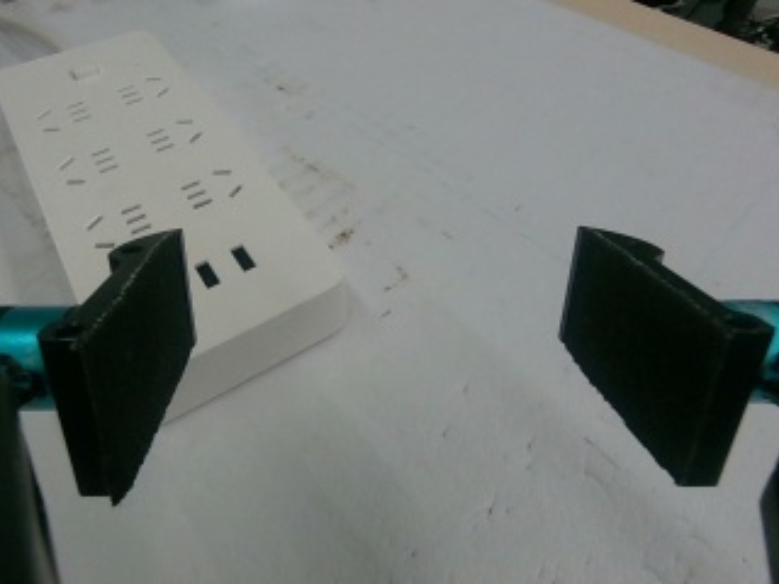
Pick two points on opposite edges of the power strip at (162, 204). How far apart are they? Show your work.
Actual size ≈ 9.2 cm
Edge pixels: (70, 276), (245, 141)
Apparent size = sqrt((245 - 70)^2 + (276 - 141)^2) = 221 px
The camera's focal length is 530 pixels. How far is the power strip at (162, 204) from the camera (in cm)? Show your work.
Depth = focal length * actual size / apparent size = 530 * 9.2 / 221 = 22.1 cm
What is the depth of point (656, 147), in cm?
27.1
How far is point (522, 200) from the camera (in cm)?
24.8
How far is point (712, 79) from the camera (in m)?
0.31
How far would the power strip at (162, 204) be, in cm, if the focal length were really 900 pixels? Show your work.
Depth = focal length * actual size / apparent size = 900 * 9.2 / 221 = 37.5 cm
